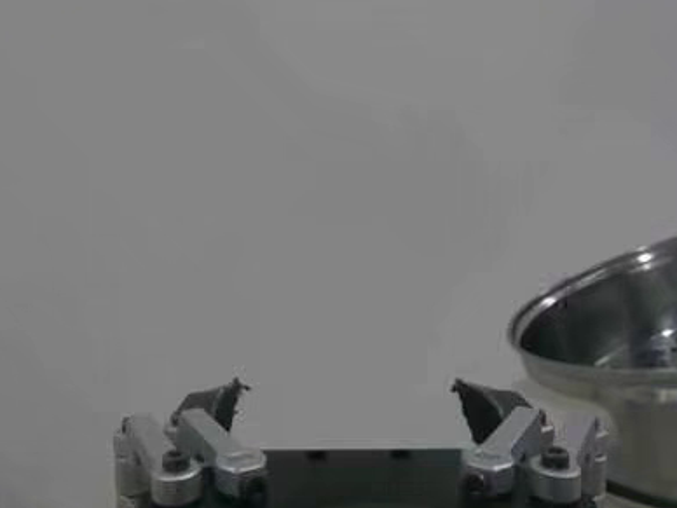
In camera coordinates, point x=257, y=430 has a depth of 69 centimetres.
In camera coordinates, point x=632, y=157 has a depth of 67 centimetres.
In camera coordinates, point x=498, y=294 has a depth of 68 centimetres.
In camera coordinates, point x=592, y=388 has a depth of 31 centimetres.
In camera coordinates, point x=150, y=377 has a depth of 68 centimetres.
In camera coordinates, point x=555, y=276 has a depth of 68 centimetres.
